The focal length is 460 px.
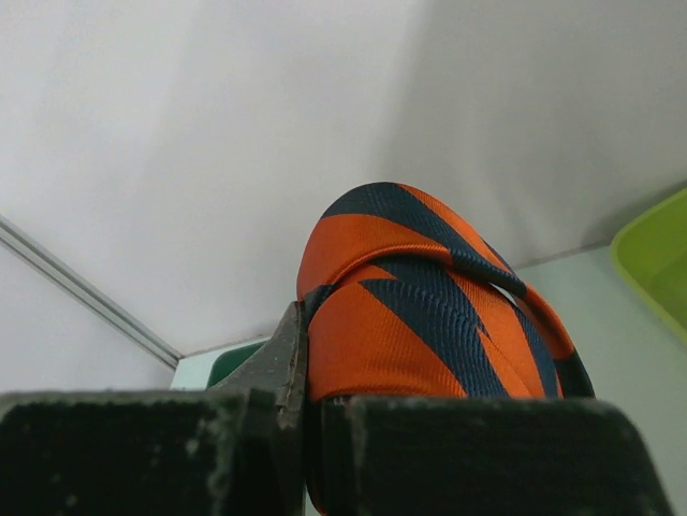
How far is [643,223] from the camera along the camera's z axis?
0.598 metres

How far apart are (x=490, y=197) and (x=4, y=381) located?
0.822 m

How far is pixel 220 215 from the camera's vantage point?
0.727 m

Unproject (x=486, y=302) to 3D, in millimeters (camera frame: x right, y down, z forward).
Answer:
(32, 10, 104)

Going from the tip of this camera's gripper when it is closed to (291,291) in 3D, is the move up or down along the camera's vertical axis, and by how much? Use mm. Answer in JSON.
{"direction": "down", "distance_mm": 44}

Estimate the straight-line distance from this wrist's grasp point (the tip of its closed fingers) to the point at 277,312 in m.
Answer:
0.754

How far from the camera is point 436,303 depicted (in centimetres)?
9.7

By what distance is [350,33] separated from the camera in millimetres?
523

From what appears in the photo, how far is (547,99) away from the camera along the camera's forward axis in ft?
1.834

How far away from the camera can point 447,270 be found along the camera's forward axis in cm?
10.7

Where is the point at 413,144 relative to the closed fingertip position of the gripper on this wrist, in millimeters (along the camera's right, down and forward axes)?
(101, -167, 466)

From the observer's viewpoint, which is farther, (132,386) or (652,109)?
(132,386)

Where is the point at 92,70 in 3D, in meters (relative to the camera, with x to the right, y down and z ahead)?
(-0.325, -0.243, 0.576)

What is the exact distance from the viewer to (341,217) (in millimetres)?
123

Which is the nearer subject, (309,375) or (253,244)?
(309,375)

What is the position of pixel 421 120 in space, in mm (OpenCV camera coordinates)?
(97, -173, 589)

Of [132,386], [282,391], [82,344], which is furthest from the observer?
[132,386]

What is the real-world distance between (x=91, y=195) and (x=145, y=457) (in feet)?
2.632

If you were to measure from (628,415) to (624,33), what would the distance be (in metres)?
0.416

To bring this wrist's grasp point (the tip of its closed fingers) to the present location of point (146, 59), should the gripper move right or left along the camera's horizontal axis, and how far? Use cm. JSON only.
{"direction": "left", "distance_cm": 23.8}

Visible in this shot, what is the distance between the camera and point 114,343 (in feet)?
3.063

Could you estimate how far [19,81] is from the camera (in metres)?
0.593

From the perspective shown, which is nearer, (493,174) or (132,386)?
(493,174)

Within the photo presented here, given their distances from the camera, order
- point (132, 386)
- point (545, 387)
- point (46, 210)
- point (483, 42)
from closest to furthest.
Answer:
1. point (545, 387)
2. point (483, 42)
3. point (46, 210)
4. point (132, 386)

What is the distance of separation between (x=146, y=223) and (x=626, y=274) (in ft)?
2.279

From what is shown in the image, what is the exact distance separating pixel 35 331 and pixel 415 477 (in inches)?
37.56

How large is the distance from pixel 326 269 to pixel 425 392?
4.2 centimetres
